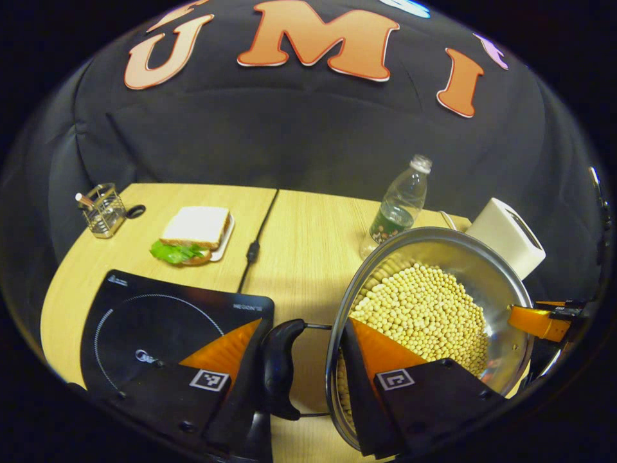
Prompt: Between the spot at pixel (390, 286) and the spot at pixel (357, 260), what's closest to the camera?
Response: The spot at pixel (390, 286).

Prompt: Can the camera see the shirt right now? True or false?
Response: False.

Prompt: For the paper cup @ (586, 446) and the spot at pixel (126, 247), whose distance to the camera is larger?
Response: Not in the image.

